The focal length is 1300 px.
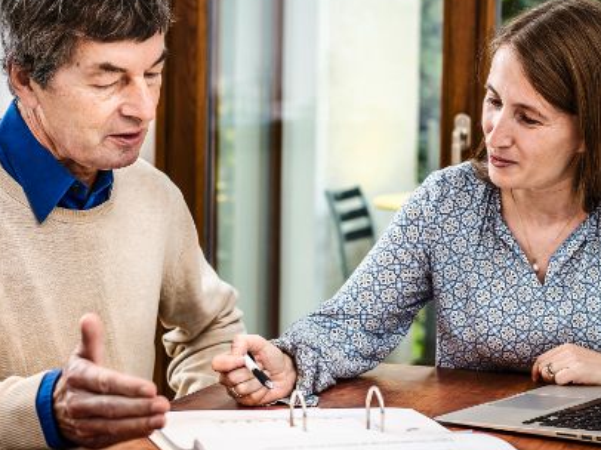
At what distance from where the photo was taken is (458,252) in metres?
2.14

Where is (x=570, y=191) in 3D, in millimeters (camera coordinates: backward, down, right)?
(-2153, -56, 452)

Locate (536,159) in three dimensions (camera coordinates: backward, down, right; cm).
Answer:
(-207, -11, 38)

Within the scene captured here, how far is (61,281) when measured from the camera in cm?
188

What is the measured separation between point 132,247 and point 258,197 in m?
2.02

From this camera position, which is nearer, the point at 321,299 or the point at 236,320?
the point at 236,320

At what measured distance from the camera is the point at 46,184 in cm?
185

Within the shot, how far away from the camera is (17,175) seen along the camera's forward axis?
6.06ft

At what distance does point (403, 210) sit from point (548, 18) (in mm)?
403

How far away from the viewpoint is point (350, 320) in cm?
208

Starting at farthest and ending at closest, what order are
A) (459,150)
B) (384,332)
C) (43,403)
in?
1. (459,150)
2. (384,332)
3. (43,403)

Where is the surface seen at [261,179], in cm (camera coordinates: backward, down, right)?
(-398, -14, -12)

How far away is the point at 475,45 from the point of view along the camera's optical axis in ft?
11.5

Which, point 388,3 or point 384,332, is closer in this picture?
point 384,332

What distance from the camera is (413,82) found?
3680 mm

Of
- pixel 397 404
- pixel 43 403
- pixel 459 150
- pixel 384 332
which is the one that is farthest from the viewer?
pixel 459 150

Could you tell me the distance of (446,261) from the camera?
7.04 feet

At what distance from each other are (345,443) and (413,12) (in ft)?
7.96

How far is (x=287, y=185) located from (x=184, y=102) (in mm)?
400

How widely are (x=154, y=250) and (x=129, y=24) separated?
0.39 metres

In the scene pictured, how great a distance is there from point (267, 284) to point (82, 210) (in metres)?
2.10

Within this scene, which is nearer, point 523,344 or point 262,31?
point 523,344

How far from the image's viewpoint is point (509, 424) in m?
1.62
